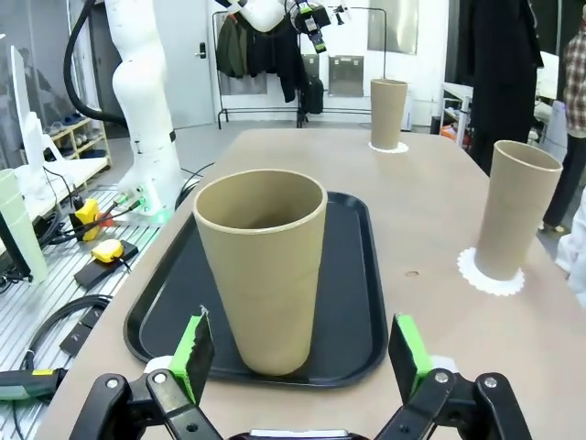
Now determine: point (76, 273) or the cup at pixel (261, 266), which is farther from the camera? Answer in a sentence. Comparing point (76, 273) with the cup at pixel (261, 266), the object at greater depth is point (76, 273).
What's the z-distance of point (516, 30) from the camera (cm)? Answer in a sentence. From the lens, point (516, 30) is about 143.3 cm away.
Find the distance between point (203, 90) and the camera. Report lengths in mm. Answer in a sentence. From the lens, point (203, 90) is about 3770 mm away.
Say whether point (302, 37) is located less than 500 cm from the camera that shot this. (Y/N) Y
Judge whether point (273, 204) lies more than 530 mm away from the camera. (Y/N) N
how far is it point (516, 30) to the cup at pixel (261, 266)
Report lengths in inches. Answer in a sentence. The direct distance between point (516, 30) and the cup at pixel (261, 266) works out to 87.5 in.
